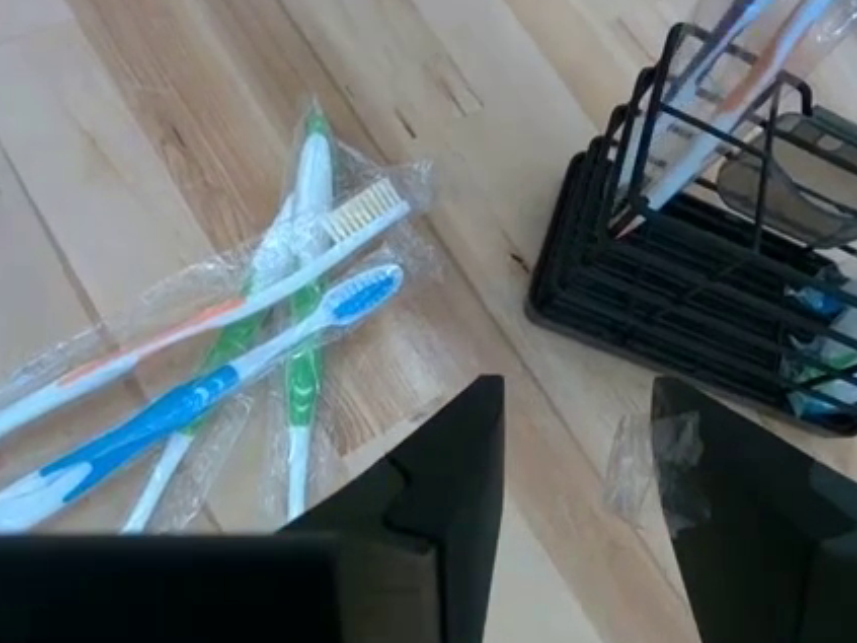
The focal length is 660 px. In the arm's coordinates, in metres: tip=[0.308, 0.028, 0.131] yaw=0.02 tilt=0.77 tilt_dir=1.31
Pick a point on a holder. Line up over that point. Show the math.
Holder: at (730, 327)
Going straight down, the gripper lands at: (442, 481)
Error right in the image: about 0.107 m
Error up in the image: about 0.059 m
Image right, in the arm's axes = (cos(yaw), sin(yaw)) = (cos(0.02), sin(0.02)) = (1.000, 0.020)
Image up, in the arm's axes = (-sin(yaw), cos(yaw)) = (-0.020, 1.000)
Move = error right * image right + error up * image up = 0.107 * (1.000, 0.020) + 0.059 * (-0.020, 1.000) = (0.106, 0.061) m
New position = tip + move = (0.308, 0.028) + (0.106, 0.061) = (0.414, 0.089) m
Distance to move = sqrt(0.106^2 + 0.061^2) = 0.122 m
Lined up to begin with (within 0.02 m)? 0.122 >= 0.02, so no
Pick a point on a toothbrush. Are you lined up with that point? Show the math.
Toothbrush: at (45, 491)
Going straight down, the gripper lands at: (442, 481)
Error right in the image: about -0.123 m
Error up in the image: about -0.008 m
Image right, in the arm's axes = (cos(yaw), sin(yaw)) = (cos(0.02), sin(0.02)) = (1.000, 0.020)
Image up, in the arm's axes = (-sin(yaw), cos(yaw)) = (-0.020, 1.000)
Move = error right * image right + error up * image up = -0.123 * (1.000, 0.020) + (-0.008) * (-0.020, 1.000) = (-0.123, -0.010) m
New position = tip + move = (0.308, 0.028) + (-0.123, -0.010) = (0.185, 0.018) m
Distance to move = sqrt((-0.123)^2 + (-0.010)^2) = 0.123 m
Lined up (within 0.02 m)? 0.123 >= 0.02, so no
